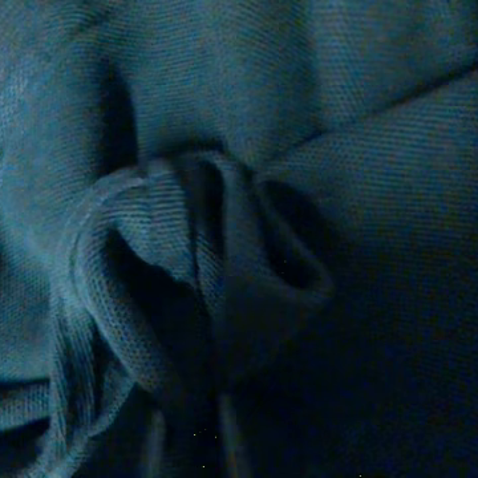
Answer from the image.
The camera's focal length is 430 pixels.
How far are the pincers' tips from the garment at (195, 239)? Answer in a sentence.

The separation between the fingertips and the garment at (195, 239) measures 35 mm.

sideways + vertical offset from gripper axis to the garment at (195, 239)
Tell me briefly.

Go 1 mm to the right and 29 mm up.

